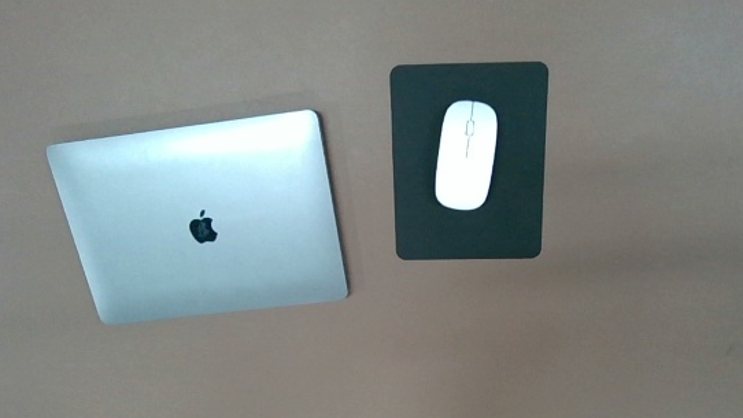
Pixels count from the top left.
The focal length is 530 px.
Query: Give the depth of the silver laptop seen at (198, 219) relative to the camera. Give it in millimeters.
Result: About 595 millimeters
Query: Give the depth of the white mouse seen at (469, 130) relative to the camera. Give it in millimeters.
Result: About 542 millimeters
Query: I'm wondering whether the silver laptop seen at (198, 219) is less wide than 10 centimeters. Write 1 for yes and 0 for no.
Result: 0
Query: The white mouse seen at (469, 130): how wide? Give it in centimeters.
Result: About 5.6 centimeters
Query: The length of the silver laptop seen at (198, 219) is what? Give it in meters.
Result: About 0.305 meters
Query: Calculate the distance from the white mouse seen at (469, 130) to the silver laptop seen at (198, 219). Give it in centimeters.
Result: About 31.6 centimeters
